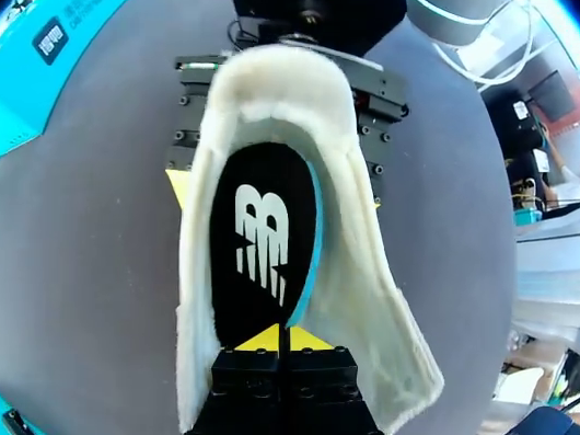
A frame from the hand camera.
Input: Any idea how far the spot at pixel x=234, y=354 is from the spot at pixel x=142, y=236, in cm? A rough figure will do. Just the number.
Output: 12
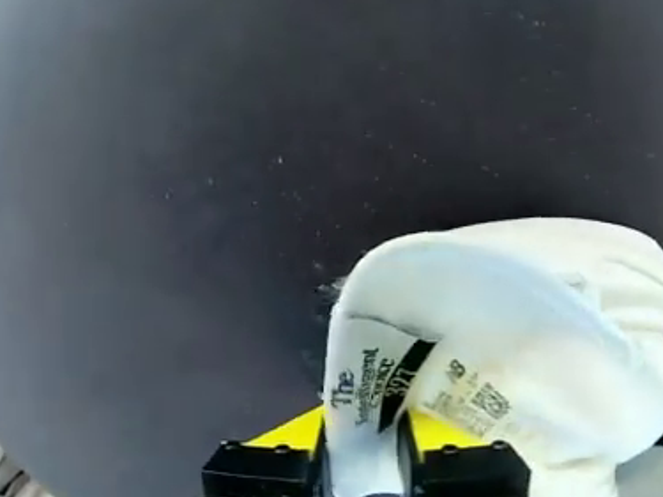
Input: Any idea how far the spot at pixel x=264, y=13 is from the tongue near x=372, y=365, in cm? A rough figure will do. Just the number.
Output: 15
